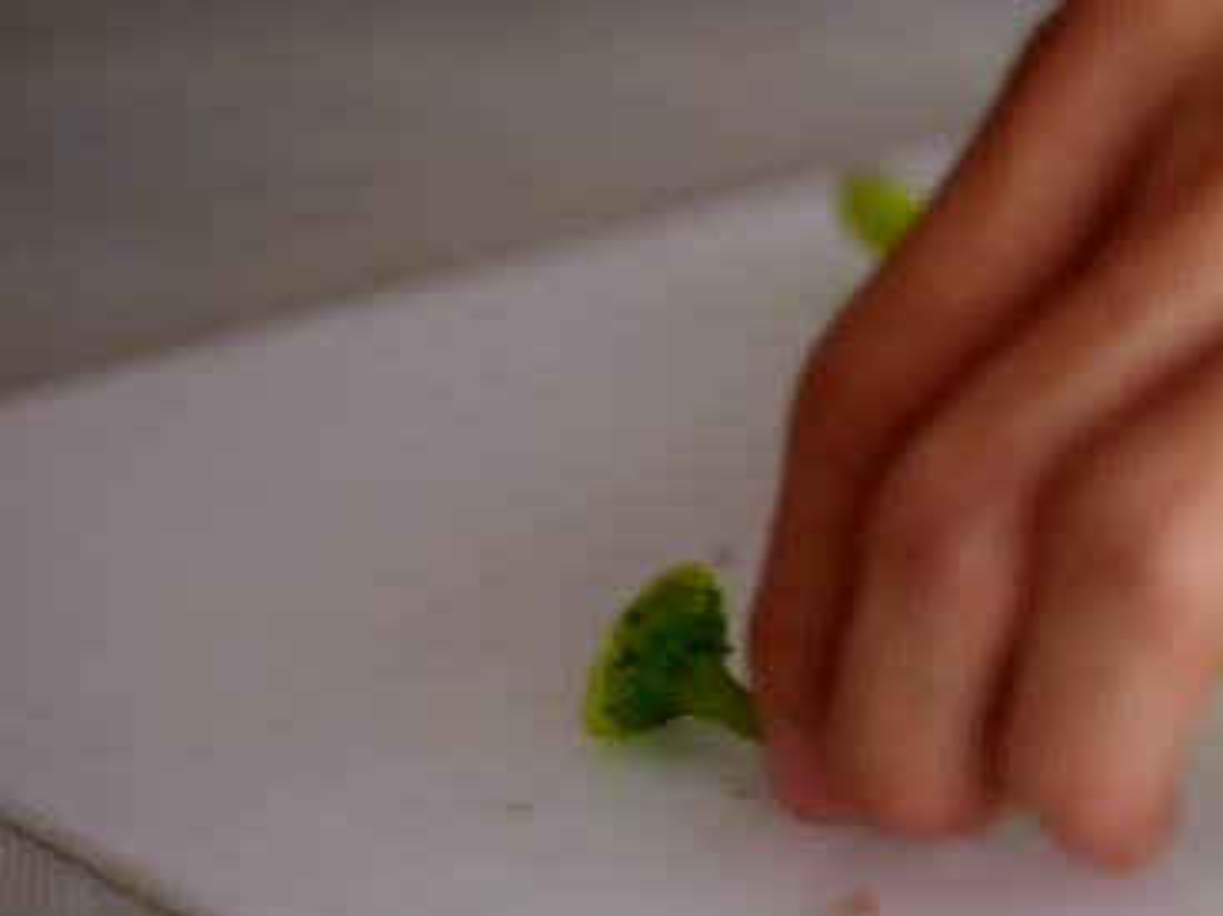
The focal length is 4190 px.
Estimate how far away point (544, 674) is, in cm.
50.6
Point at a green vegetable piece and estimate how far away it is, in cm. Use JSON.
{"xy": [668, 661], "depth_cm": 48.1}
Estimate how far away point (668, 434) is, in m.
0.553
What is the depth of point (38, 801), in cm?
48.8
